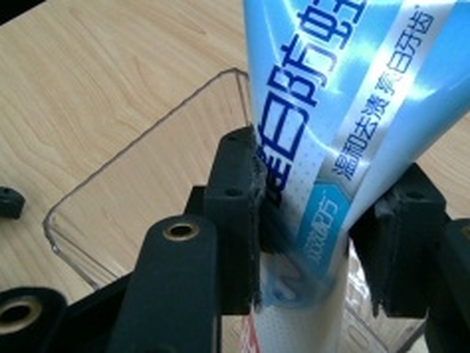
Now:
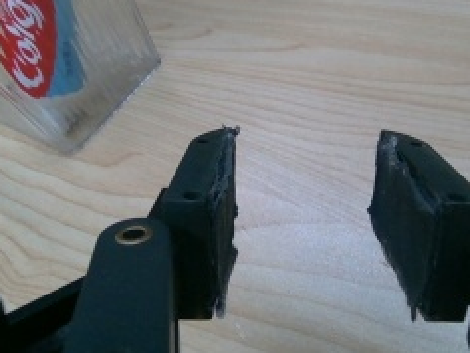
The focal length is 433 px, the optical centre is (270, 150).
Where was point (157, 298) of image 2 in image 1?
on the gripper
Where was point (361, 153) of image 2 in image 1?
out of view
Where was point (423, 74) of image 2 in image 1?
out of view
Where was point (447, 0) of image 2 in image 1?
out of view
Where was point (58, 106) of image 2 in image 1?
out of view
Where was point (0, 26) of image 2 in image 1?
out of view
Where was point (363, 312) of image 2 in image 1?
out of view
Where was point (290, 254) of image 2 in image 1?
out of view
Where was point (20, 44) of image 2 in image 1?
out of view
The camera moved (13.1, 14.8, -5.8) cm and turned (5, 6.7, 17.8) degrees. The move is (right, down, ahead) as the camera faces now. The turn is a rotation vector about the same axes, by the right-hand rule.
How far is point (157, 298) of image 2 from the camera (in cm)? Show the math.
Same point in image 1: it moves with the camera, so can't triangulate
Depth by eye ≈ 5.7 cm
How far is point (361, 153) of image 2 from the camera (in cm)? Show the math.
Same point in image 1: out of view, so can't triangulate
Depth by eye ≈ 18.8 cm
